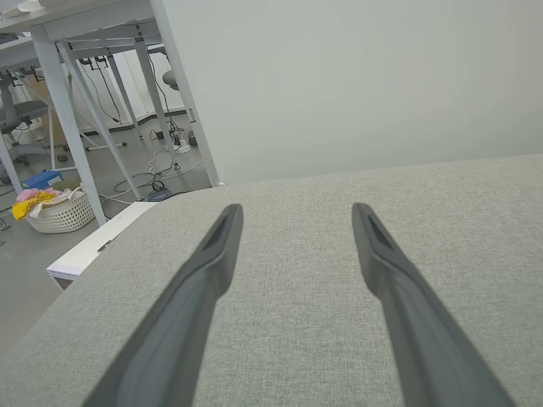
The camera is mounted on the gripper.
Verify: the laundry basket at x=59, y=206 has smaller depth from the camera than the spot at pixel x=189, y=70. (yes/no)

No.

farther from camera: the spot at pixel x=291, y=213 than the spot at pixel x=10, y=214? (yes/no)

No.

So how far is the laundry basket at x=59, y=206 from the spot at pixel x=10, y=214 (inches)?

About 33.1 inches.

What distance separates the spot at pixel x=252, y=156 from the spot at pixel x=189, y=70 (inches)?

About 10.0 inches.

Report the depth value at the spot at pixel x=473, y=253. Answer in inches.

About 9.8 inches.

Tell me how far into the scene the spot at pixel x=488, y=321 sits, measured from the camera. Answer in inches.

About 7.8 inches.

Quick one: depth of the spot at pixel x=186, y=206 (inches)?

About 18.8 inches.

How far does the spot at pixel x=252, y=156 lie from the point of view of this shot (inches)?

About 29.1 inches.

